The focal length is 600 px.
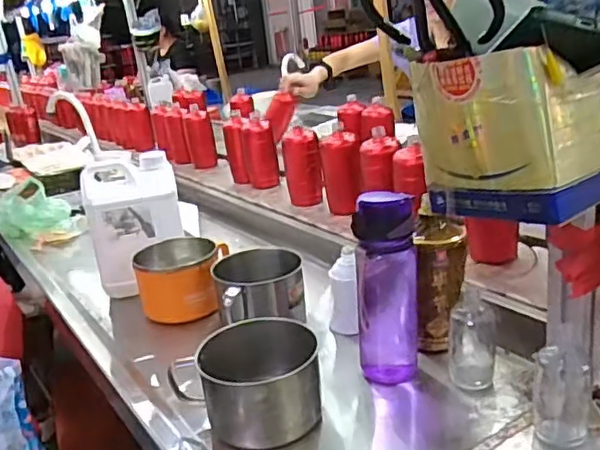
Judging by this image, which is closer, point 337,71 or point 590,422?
point 590,422

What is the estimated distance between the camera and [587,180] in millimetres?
474

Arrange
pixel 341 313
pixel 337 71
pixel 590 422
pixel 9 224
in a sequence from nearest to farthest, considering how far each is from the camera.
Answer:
pixel 590 422
pixel 341 313
pixel 9 224
pixel 337 71

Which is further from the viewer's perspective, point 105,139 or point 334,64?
point 105,139

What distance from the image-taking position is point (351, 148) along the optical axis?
120.5cm

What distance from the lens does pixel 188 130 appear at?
1801 millimetres

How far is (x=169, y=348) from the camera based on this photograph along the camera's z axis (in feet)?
3.00

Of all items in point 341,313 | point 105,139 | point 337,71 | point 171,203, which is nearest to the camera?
point 341,313

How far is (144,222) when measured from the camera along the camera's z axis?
0.99 m

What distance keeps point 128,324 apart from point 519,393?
60.0 cm

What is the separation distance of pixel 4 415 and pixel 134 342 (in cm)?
21.2

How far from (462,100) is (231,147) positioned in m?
1.15

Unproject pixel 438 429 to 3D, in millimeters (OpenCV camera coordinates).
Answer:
(167, 247, 727)

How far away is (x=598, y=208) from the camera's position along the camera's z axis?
58.8 cm

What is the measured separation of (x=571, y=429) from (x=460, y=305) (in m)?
0.17

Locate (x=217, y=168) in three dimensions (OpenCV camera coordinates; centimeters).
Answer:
(-24.7, -16.9, 179.4)

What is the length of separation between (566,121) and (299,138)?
891mm

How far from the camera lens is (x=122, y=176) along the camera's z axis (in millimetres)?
978

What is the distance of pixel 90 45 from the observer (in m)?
1.76

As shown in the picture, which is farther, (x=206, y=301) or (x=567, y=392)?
(x=206, y=301)

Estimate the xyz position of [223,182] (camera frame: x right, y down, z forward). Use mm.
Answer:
(-204, -113, 1594)

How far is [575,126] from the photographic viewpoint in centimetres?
45.7

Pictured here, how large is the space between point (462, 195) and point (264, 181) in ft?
3.39
